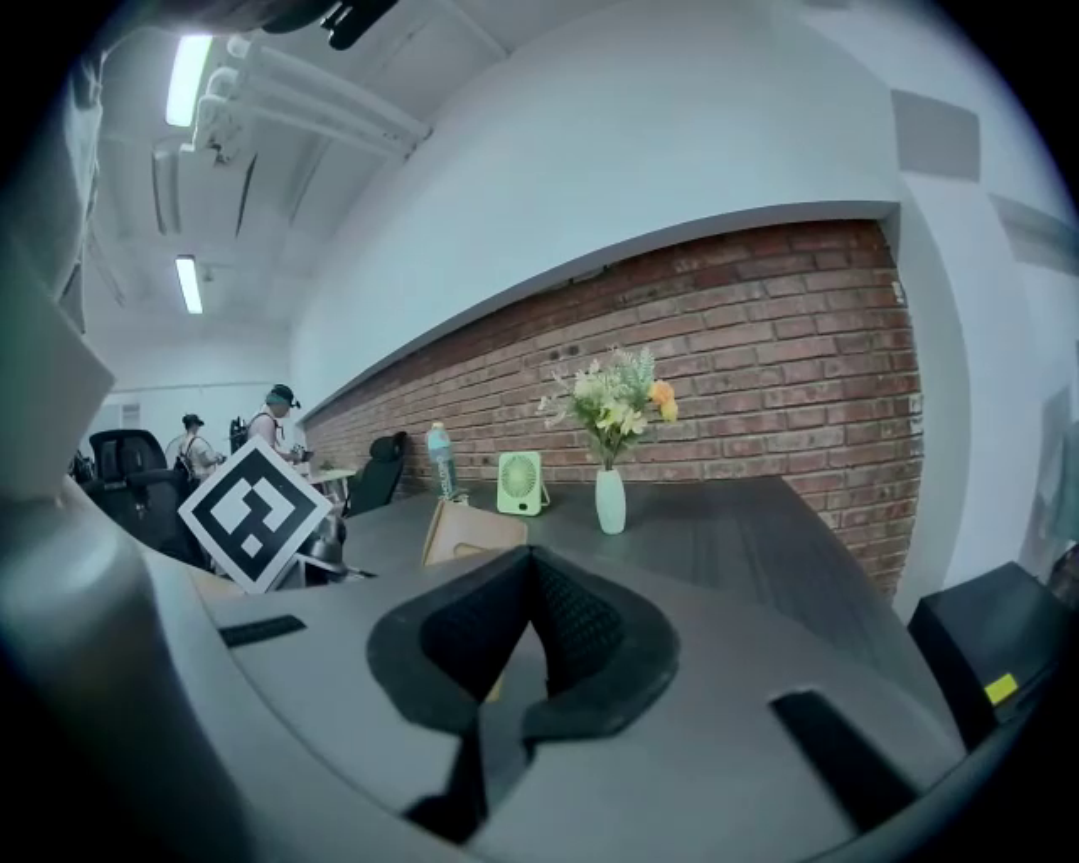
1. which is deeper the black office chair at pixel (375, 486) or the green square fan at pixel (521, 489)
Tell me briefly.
Looks like the black office chair.
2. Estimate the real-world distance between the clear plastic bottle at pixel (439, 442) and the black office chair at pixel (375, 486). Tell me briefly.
Roughly 756 mm.
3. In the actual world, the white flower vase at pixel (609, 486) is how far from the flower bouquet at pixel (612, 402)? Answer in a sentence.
They're about 170 mm apart.
